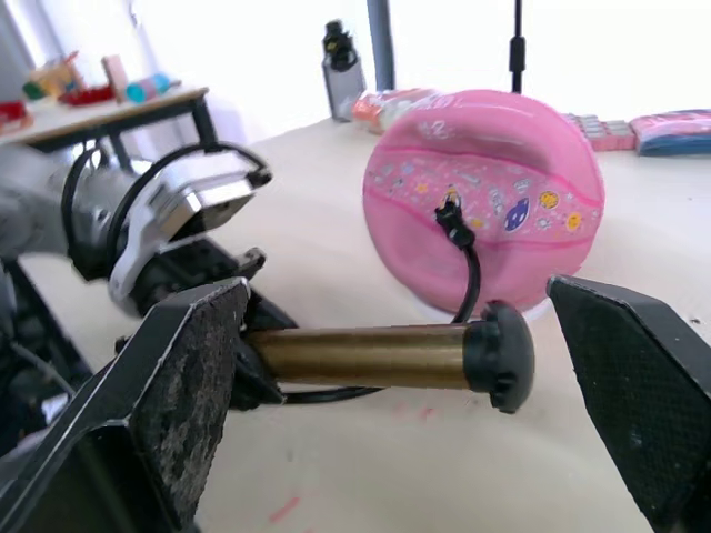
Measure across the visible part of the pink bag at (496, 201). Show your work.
True span ≈ 17.7 cm
Edges: (363, 201), (603, 201)
Apparent span = 603 − 363 = 240 px
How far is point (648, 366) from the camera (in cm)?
6.8
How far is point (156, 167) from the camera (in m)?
0.252
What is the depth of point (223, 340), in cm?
8.8
